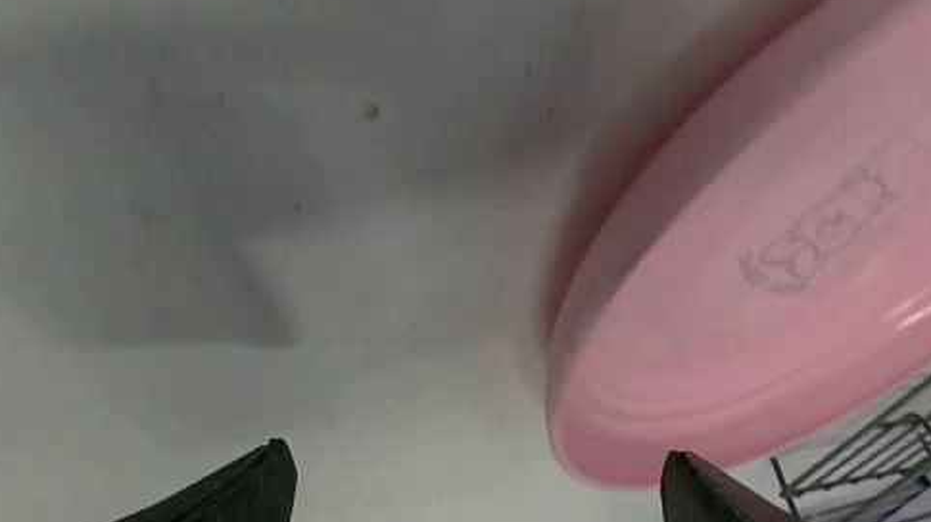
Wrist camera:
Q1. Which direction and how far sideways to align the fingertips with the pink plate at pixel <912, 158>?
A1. Roughly 11.8 centimetres to the right for the pink plate at pixel <912, 158>.

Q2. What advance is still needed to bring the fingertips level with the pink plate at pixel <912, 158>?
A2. 9.9 centimetres more.

